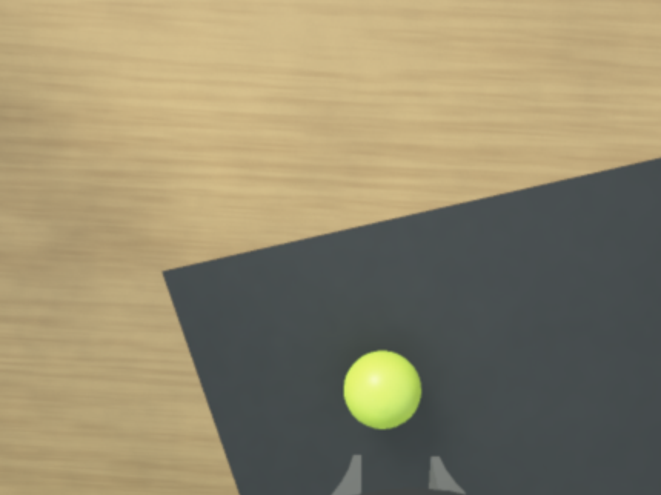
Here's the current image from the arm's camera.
Lining my fingers up with pixel (103, 6) takes a sideways move of 13 cm left.
The separation between the fingertips and the ball at (381, 389) measures 12 cm.
Looking through the camera, pixel (392, 25) is about 28 cm away.
In the eye-in-hand camera, the up/down gap between the gripper's aim and pixel (392, 25) is 14 cm up.
To bring the jaws onto pixel (103, 6) vertically in the wrist view, the gripper should travel 14 cm up.
